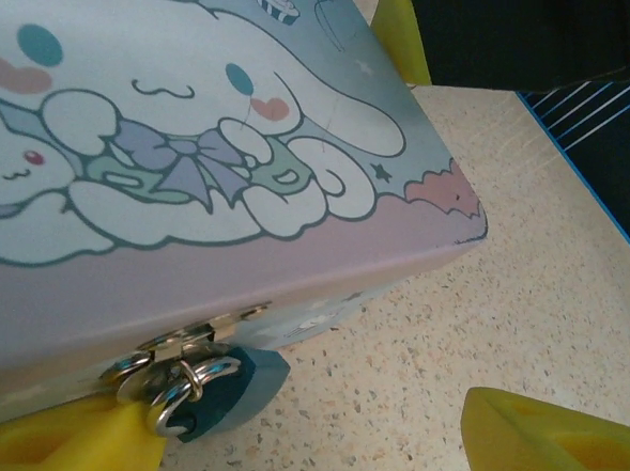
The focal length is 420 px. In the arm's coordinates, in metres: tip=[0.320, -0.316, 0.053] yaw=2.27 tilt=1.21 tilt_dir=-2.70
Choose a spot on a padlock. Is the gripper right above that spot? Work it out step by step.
Padlock: pixel (217, 397)
Where the gripper would land: (234, 445)
Offset right in the image ≈ -0.020 m
Offset up in the image ≈ 0.000 m
Image right, in the arm's axes = (cos(yaw), sin(yaw)) = (cos(2.27), sin(2.27)) = (-0.644, 0.765)
Image up, in the arm's axes = (-sin(yaw), cos(yaw)) = (-0.765, -0.644)
Move = offset right × image right + offset up × image up = -0.020 × (-0.644, 0.765) + 0.000 × (-0.765, -0.644) = (0.013, -0.015) m
Target = tip + move = (0.320, -0.316) + (0.013, -0.015) = (0.333, -0.331) m
Length of the move = √(0.013² + (-0.015)²) = 0.01985 m
Lined up (within 0.02 m)? 0.01985 < 0.02, so yes
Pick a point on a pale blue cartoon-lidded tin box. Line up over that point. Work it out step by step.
Pale blue cartoon-lidded tin box: pixel (180, 160)
Where the gripper would land: (234, 445)
Offset right in the image ≈ -0.046 m
Offset up in the image ≈ 0.019 m
Image right, in the arm's axes = (cos(yaw), sin(yaw)) = (cos(2.27), sin(2.27)) = (-0.644, 0.765)
Image up, in the arm's axes = (-sin(yaw), cos(yaw)) = (-0.765, -0.644)
Move = offset right × image right + offset up × image up = -0.046 × (-0.644, 0.765) + 0.019 × (-0.765, -0.644) = (0.015, -0.047) m
Target = tip + move = (0.320, -0.316) + (0.015, -0.047) = (0.335, -0.363) m
Length of the move = √(0.015² + (-0.047)²) = 0.049 m
Already lined up (within 0.02 m)? 0.049 ≥ 0.02, so no
